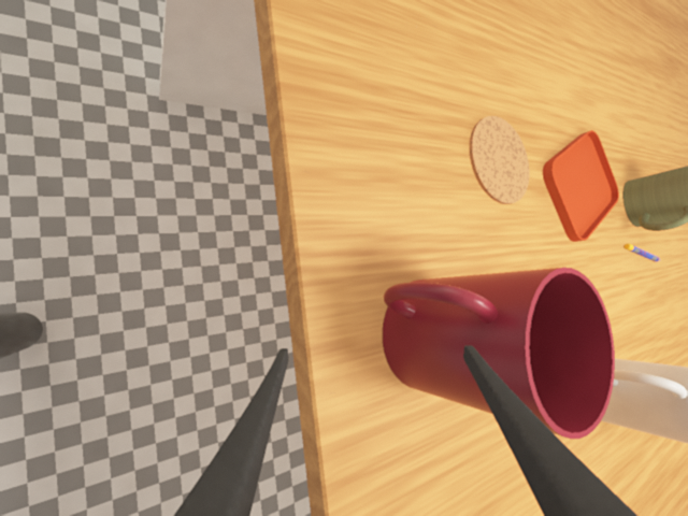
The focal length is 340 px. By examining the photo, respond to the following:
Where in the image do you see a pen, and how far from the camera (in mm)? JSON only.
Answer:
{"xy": [641, 253], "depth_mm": 497}

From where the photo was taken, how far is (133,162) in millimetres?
958

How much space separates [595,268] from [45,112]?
1234mm

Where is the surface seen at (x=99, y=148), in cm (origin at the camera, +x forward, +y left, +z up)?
(92.0, 66.3, 29.6)

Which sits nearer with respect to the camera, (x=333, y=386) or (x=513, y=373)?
(x=513, y=373)

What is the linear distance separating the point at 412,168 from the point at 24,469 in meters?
1.084

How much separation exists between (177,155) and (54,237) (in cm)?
38.1

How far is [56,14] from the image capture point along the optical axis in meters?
0.906

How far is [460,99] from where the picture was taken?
339 mm

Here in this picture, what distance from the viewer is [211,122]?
107.9 cm

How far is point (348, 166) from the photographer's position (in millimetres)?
261

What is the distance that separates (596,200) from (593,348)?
33.0 centimetres

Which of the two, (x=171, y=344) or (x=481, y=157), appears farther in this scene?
(x=171, y=344)

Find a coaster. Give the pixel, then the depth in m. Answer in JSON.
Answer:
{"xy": [499, 160], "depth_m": 0.353}

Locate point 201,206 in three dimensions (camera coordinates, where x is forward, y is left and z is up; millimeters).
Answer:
(1036, 435, 156)

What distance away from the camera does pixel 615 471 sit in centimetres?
40.6

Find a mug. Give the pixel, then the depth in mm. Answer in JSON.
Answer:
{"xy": [502, 341], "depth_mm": 172}

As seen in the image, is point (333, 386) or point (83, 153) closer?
point (333, 386)

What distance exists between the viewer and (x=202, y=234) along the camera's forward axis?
102.8 centimetres

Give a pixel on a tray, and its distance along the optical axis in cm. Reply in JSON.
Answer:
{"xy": [581, 185], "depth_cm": 43.7}

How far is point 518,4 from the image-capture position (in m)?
0.416
